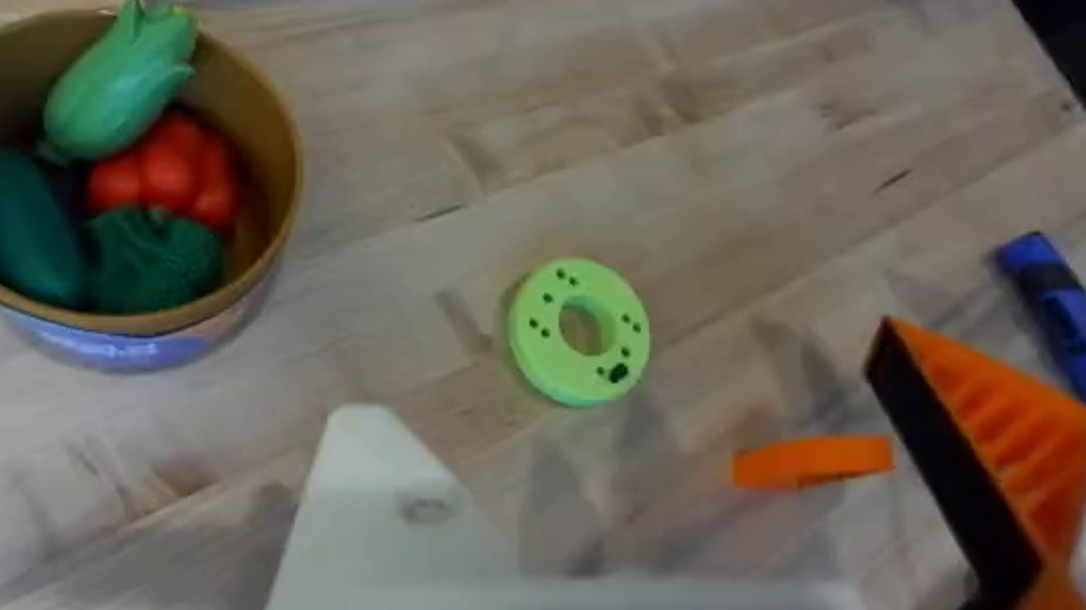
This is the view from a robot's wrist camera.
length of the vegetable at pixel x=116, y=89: 8 cm
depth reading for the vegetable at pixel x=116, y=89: 31 cm
